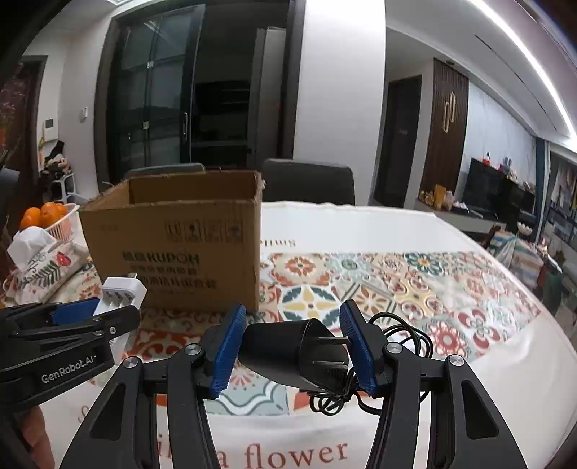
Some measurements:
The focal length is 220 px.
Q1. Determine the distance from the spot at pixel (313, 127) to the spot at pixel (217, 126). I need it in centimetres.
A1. 227.1 centimetres

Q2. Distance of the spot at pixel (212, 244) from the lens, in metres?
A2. 0.211 metres

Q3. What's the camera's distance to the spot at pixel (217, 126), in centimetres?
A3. 284.2 centimetres

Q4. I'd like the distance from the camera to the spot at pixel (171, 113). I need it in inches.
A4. 46.2 inches

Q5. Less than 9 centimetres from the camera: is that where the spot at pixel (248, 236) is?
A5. Nope

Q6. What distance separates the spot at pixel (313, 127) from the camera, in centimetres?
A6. 127.1 centimetres

